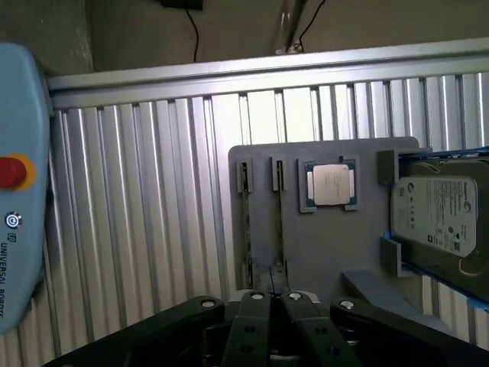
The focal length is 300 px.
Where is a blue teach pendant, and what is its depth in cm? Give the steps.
Position in the image: (19, 190)
Opposite edges: (26, 49), (26, 307)
Apparent size = 307 - 49 = 258 px
Physical size ≈ 26.6 cm
Depth = focal length × physical size / apparent size = 300 × 26.6 / 258 = 30.9 cm
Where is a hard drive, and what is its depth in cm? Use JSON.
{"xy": [440, 213], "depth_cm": 24.2}
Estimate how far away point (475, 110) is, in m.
0.335
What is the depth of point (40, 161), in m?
0.295
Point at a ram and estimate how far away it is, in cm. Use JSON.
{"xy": [280, 222], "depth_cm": 33.0}
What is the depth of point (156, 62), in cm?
116.6
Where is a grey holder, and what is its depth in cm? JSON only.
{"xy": [337, 253], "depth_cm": 33.1}
